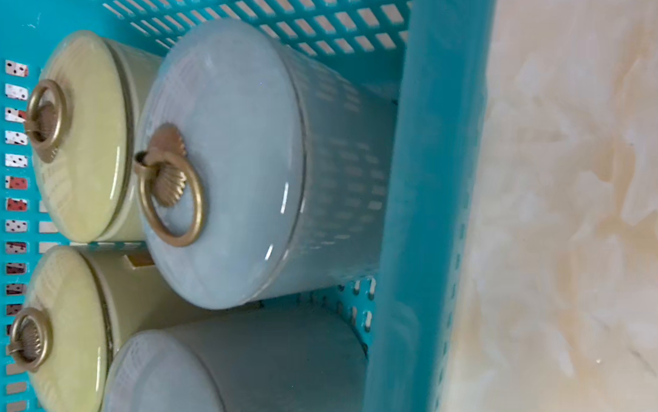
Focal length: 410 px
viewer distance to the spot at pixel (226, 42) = 122 mm
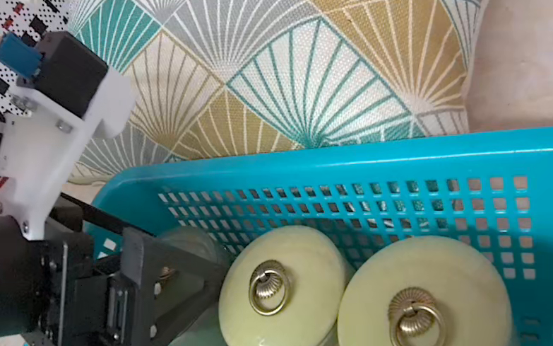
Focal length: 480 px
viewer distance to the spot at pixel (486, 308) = 196 mm
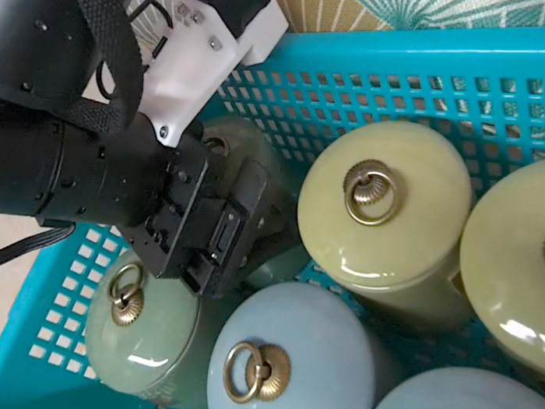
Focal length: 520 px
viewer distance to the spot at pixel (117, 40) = 180 mm
